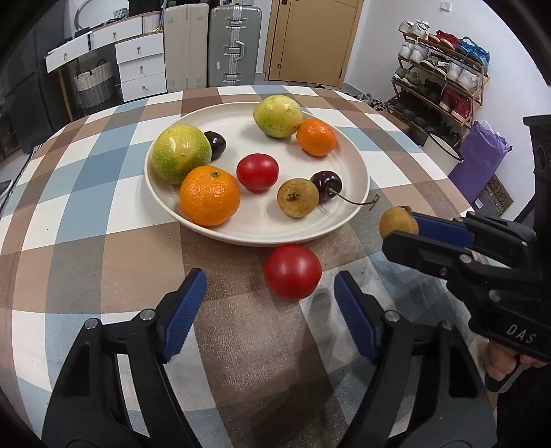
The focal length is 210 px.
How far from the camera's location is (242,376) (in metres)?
0.106

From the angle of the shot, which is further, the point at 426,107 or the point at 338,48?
the point at 338,48

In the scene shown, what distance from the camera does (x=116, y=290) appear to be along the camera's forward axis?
12.6 cm

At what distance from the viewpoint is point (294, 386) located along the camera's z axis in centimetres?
10.4

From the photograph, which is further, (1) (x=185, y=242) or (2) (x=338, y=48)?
(2) (x=338, y=48)

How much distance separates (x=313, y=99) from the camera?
0.412 metres

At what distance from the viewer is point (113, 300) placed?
0.121m

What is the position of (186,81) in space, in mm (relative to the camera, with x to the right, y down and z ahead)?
(-770, -1246, 1561)

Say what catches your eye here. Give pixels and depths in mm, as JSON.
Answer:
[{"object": "pale green fruit", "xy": [278, 116], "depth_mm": 236}, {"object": "smaller orange", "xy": [316, 137], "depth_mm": 230}, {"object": "large green-yellow fruit", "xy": [180, 152], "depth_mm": 157}, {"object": "cream plate", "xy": [358, 162], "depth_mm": 218}, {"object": "red tomato", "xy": [292, 271], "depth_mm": 126}, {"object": "stemmed cherry", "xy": [326, 185], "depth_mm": 191}]

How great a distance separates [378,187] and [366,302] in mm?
201

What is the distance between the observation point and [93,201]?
0.575 ft

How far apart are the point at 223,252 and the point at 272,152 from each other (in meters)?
0.143

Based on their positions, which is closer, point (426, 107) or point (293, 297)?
point (293, 297)

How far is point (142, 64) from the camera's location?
127.6 cm

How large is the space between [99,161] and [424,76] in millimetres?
2080

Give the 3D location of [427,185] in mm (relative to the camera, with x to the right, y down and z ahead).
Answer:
(254, -49, 268)

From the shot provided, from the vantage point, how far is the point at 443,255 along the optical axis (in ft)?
0.310

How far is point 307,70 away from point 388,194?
110.47 inches
